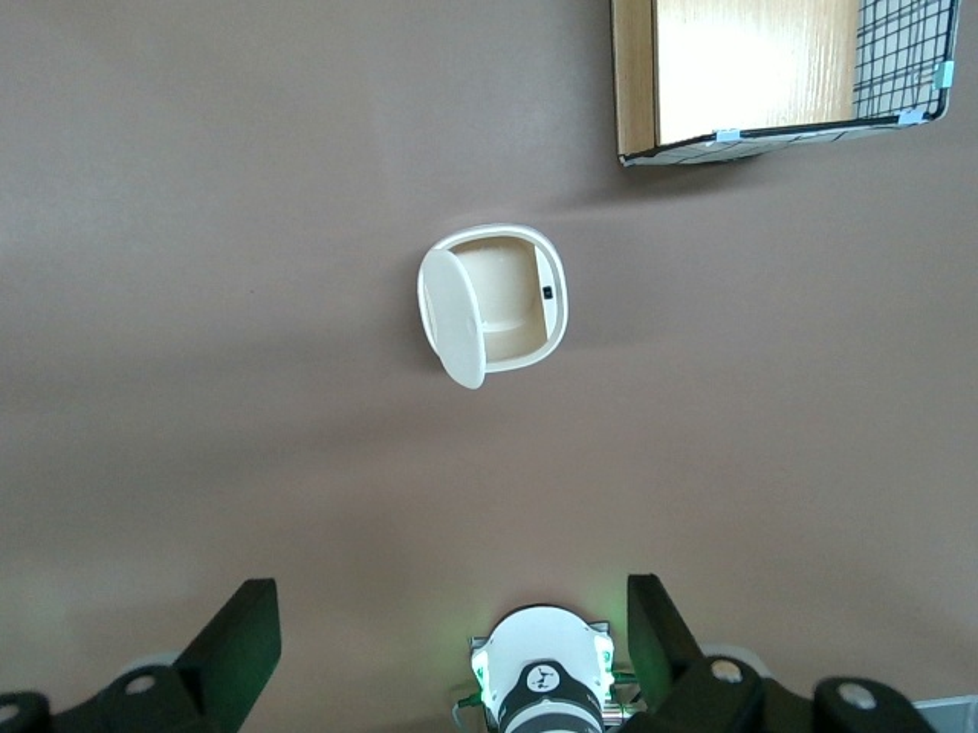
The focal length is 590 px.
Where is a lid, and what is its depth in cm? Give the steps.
Position in the image: (453, 316)
Opposite edges: (440, 250), (468, 387)
Apparent size = sqrt((468 - 440)**2 + (387 - 250)**2) = 140 px
Real size ~ 12.3 cm
Distance from the camera = focal length * real size / apparent size = 590 * 12.3 / 140 = 51.8 cm
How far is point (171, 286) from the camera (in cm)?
66.1
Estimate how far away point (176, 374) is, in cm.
68.8
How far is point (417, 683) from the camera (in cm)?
81.1
